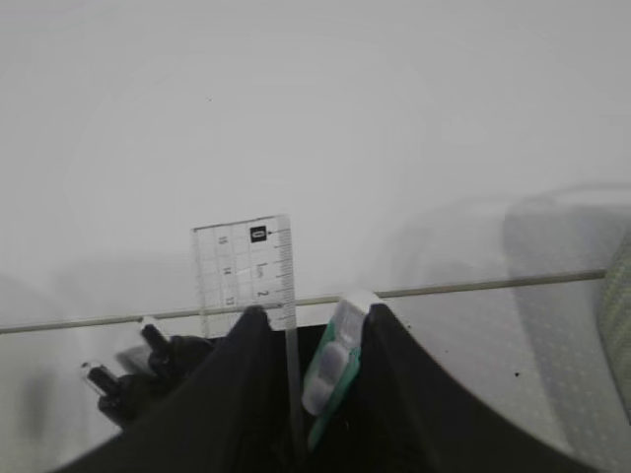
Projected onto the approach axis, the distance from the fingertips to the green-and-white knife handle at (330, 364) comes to 20 millimeters.
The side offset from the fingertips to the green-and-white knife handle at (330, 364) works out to 6 millimeters to the right.
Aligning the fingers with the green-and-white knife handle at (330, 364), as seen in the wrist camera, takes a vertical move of 32 millimeters down.
